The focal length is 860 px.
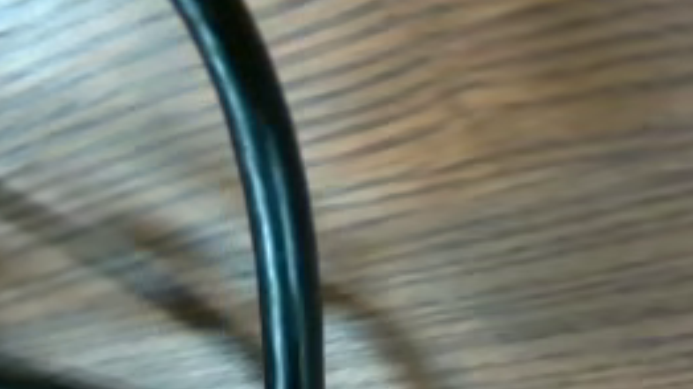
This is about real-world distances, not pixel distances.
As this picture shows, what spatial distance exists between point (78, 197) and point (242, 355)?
34 millimetres

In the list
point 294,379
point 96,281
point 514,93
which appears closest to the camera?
point 294,379

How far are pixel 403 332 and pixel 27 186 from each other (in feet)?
0.191

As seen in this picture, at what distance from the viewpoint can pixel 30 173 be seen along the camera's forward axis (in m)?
0.122

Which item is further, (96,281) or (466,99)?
(96,281)

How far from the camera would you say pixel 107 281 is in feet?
0.425

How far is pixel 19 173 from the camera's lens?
12.3 cm

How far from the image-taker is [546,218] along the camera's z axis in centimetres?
11.0

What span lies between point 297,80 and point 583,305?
0.048 meters

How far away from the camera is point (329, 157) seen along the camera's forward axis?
0.111 metres

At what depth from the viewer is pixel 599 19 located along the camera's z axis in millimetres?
97

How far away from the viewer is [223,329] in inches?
5.09

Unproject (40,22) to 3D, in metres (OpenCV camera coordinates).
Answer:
(-0.040, -0.023, 0.110)

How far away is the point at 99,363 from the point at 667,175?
0.090m

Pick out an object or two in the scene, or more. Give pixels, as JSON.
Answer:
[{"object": "thin black cables", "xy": [257, 162]}]

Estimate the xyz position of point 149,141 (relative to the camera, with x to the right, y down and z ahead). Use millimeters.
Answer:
(-27, -7, 116)

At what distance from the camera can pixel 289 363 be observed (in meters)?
0.082

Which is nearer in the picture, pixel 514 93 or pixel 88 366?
pixel 514 93
